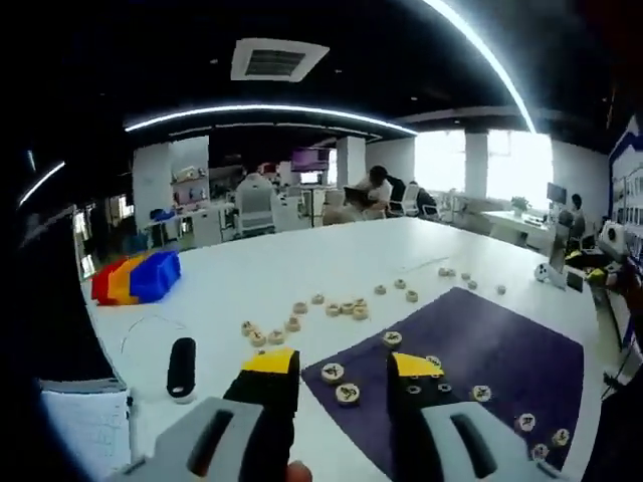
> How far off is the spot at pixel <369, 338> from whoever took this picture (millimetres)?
Estimated at 307 mm.
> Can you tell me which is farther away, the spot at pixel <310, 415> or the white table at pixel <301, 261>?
I'd go with the white table at pixel <301, 261>.
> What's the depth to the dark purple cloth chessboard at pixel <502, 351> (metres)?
Roughly 0.234 m.
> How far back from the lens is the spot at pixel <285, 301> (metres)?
Depth: 0.412 m.
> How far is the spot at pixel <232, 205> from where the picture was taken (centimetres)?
That's 258.3 cm.
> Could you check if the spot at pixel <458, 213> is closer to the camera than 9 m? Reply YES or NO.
YES
